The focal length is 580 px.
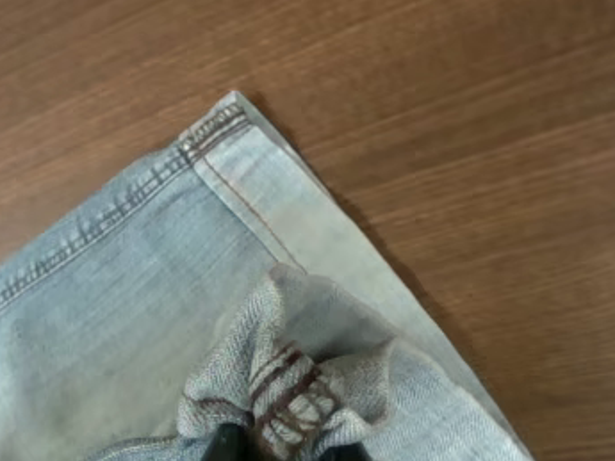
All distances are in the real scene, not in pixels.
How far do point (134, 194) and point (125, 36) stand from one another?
0.08 m

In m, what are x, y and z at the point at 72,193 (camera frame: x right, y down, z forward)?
(-0.115, -0.018, 0.281)

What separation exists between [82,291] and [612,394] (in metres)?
0.23

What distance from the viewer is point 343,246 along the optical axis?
240 millimetres

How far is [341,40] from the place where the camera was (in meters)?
0.25

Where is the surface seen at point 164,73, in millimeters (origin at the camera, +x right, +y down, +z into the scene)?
(-68, -74, 274)

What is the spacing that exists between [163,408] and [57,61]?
18.1cm

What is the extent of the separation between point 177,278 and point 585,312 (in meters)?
0.17

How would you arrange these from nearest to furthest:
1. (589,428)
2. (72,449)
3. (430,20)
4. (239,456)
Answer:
(239,456) → (589,428) → (430,20) → (72,449)

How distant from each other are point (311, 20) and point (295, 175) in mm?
70

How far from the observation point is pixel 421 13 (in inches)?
9.55

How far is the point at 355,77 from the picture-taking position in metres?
0.25

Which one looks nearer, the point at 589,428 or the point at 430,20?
the point at 589,428

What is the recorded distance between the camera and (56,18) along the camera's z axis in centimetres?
29.6

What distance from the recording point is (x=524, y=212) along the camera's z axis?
22.2cm

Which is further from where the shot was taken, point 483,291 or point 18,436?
point 18,436

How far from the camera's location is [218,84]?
0.27m

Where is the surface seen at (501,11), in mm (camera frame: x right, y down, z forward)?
(78, -88, 233)

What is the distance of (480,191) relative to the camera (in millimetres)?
228

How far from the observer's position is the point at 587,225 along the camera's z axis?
0.22m

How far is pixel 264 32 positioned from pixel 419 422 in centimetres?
17.9

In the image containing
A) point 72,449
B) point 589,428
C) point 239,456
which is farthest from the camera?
point 72,449

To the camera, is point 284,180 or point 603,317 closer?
point 603,317
